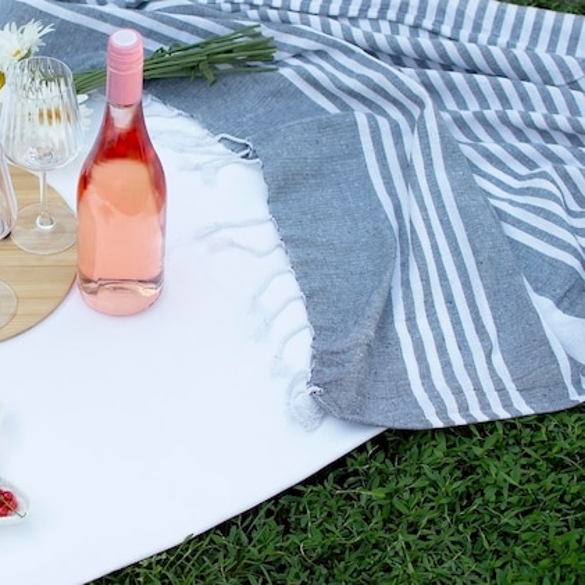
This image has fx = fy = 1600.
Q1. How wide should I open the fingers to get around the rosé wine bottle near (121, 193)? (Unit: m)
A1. ~0.08 m

